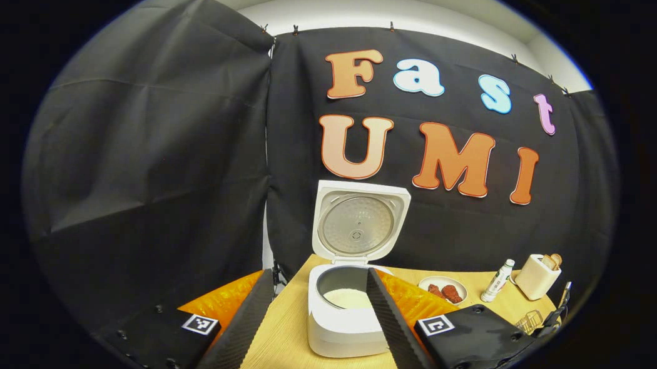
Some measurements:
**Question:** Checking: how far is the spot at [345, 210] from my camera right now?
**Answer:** 46.5 centimetres.

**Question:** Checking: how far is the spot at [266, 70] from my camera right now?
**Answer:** 86.6 centimetres.

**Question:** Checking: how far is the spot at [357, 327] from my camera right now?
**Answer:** 23.8 centimetres.

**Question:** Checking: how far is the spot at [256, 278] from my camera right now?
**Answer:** 12.2 centimetres.

